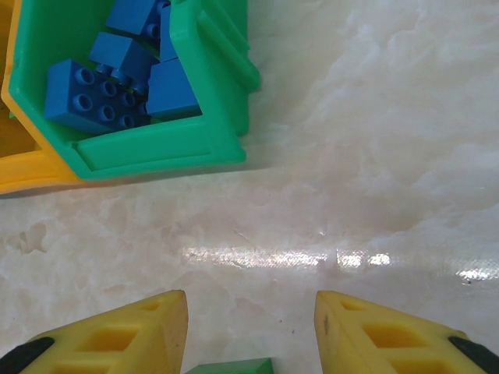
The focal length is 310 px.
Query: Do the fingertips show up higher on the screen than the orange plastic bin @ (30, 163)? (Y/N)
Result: N
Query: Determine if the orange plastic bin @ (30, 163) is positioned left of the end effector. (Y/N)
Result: Y
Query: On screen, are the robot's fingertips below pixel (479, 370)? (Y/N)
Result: N
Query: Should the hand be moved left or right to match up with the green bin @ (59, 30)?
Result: left
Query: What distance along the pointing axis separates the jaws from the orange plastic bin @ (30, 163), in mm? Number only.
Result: 134
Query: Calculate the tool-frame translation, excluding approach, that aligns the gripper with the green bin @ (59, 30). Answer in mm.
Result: 117 left, then 80 up
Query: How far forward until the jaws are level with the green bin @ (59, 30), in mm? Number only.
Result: 142
